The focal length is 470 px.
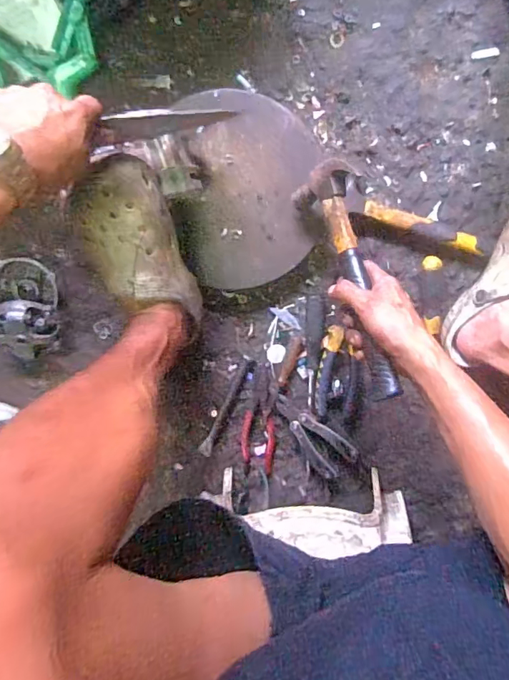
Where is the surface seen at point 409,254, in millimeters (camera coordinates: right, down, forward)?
(229, -127, 662)

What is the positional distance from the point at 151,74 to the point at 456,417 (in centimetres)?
56.9

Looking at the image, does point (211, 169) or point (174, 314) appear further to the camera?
point (211, 169)

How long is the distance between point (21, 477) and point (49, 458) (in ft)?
0.085

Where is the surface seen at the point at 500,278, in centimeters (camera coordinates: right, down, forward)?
(33.1, -8.3, 59.0)

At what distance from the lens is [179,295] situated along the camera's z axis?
570 mm

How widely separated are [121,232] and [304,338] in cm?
30.4

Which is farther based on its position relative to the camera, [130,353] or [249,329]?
[249,329]

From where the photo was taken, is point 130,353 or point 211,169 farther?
point 211,169

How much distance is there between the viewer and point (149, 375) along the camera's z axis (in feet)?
1.564

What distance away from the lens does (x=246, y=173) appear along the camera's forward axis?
0.619 metres

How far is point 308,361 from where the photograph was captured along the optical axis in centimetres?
70.1

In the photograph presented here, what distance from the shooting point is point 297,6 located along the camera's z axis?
585 millimetres

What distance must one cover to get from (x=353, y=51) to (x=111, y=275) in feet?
1.417

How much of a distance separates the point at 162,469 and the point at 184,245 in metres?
0.335

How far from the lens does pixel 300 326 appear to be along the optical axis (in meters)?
0.694

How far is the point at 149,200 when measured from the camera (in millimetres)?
497

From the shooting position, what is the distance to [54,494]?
29.2 cm

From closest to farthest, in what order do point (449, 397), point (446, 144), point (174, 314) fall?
1. point (449, 397)
2. point (174, 314)
3. point (446, 144)

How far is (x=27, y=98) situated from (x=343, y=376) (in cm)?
50.4

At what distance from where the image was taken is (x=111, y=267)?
1.739 feet

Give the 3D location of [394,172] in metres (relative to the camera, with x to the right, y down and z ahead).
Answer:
(0.201, -0.241, 0.634)

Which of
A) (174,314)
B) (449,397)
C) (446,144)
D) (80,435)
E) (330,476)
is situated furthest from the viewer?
(330,476)
